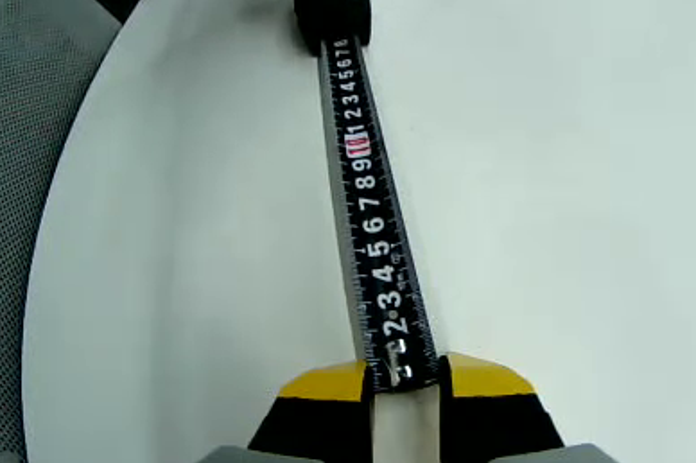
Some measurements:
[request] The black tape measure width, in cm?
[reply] 2.4 centimetres
